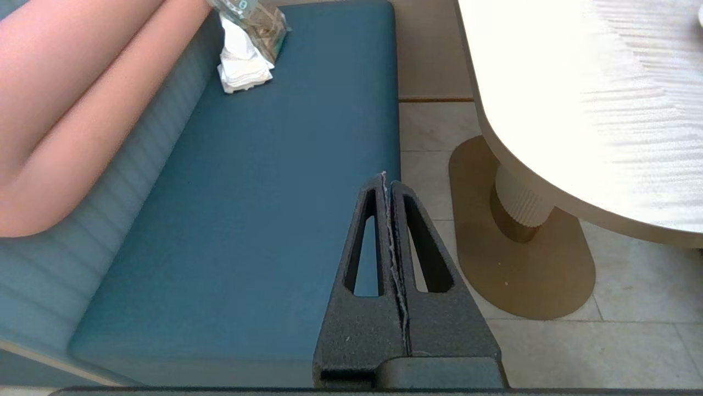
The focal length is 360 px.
Can you see whether the spot at x=345, y=178 or the table pedestal near x=522, y=231 is farther from the camera? -> The table pedestal near x=522, y=231
What distance is the spot at x=600, y=280 from the camera at? [mm] A rough figure will do. -> 1045 mm
Quick one: depth of the spot at x=67, y=165? [mm] A rough figure will do. -> 526 mm
Could you figure out which of the spot at x=297, y=45 and the spot at x=250, y=119 is farther away? -> The spot at x=297, y=45
How far into the scene is the spot at x=293, y=351, counting from the camera? [mm] A rough figure will do. -> 516 mm
Where along the depth axis is the spot at x=507, y=132, counting from the camera? [mm] A rough figure will do. -> 346 mm
